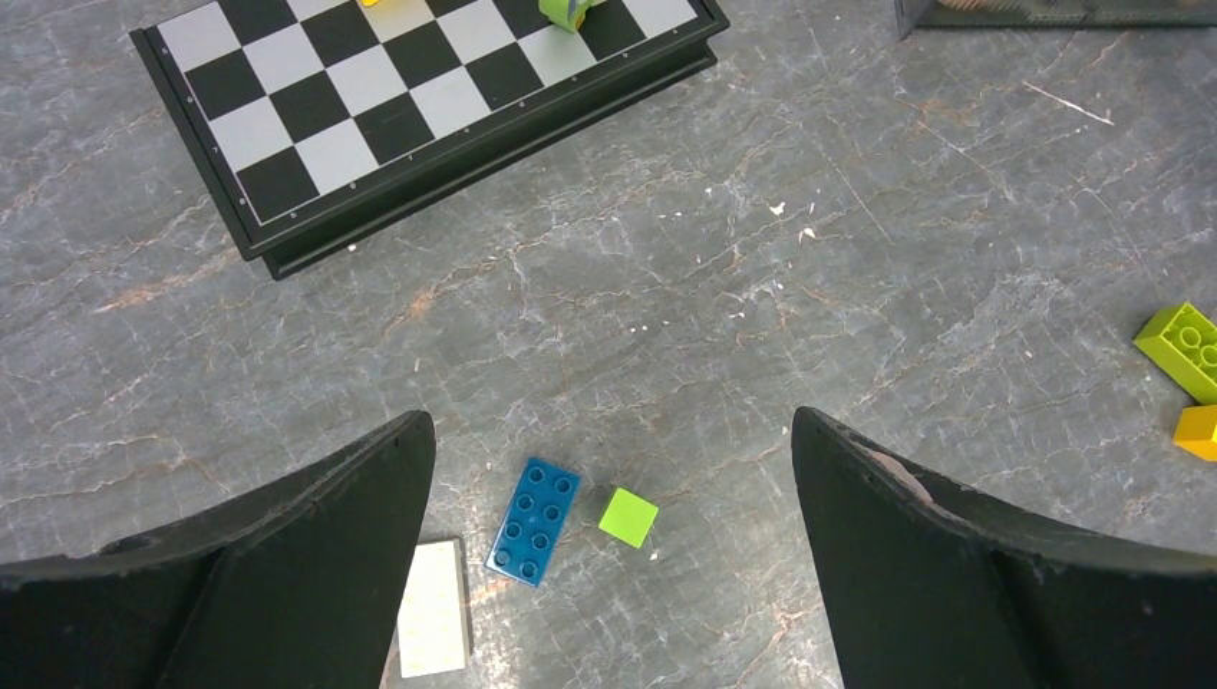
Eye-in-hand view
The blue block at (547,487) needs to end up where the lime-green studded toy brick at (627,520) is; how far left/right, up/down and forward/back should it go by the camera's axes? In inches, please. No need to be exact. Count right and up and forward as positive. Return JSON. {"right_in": 2, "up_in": -1, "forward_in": -1}
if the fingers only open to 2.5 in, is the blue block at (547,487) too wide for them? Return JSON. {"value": false}
